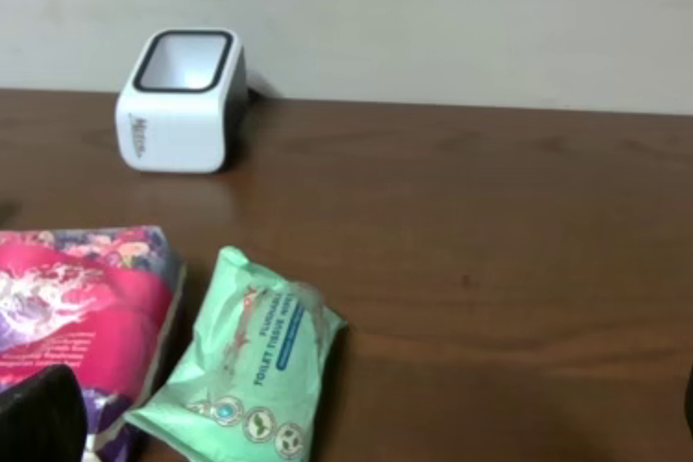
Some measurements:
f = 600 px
The straight-line distance between the gripper tips and the white box-shaped barcode scanner is 41.1 centimetres.
